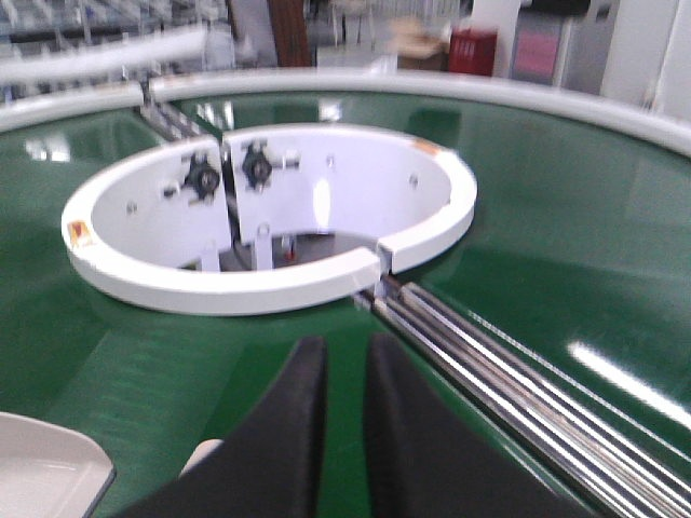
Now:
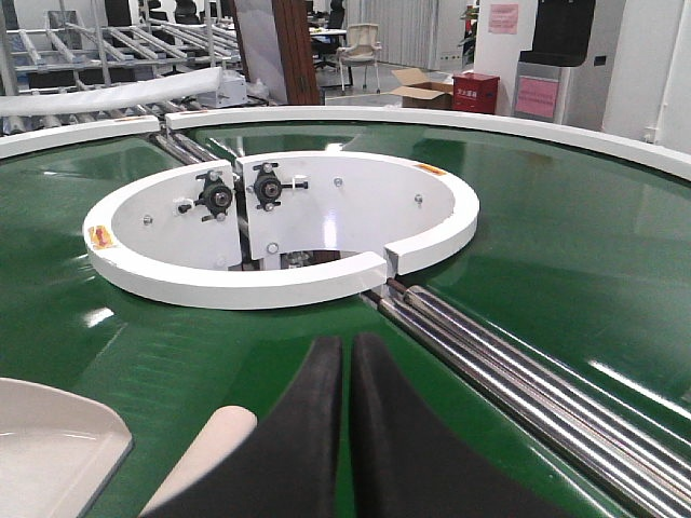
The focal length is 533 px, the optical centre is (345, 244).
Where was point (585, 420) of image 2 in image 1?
[586, 437]
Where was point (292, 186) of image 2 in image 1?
[282, 165]
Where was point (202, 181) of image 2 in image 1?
[188, 164]
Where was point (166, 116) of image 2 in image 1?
[150, 85]
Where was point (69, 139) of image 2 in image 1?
[50, 116]
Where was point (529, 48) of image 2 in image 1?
[529, 3]
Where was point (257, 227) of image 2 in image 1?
[246, 209]
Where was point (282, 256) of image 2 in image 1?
[273, 240]
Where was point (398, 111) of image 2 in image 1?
[393, 78]
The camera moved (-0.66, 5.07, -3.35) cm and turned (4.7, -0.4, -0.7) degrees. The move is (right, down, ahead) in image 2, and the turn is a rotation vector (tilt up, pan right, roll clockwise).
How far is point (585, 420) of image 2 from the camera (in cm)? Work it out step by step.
In image 1: (586, 437)
Lens distortion: small
With the camera's turn undone = (586, 437) rotated by (-4.7, 0.4, 0.7) degrees = (596, 492)
Disparity in y = 492 - 420 = 72 px
Pixels from centre = 492 - 244 = 248 px
Depth = (focal length * move down - pixels from centre * move ahead) / disparity = (533 * 5.07 - 248 * (-3.35)) / 72 = (2702.31 - (-830.8)) / 72 = 3533.11 / 72 = 49.1 cm
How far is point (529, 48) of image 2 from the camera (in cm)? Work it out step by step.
In image 1: (529, 3)
Lens distortion: small
With the camera's turn undone = (529, 3) rotated by (-4.7, 0.4, 0.7) degrees = (530, 56)
Disparity in y = 56 - 48 = 8 px, too small to triangulate
Estimated depth ≈ 376.9 cm
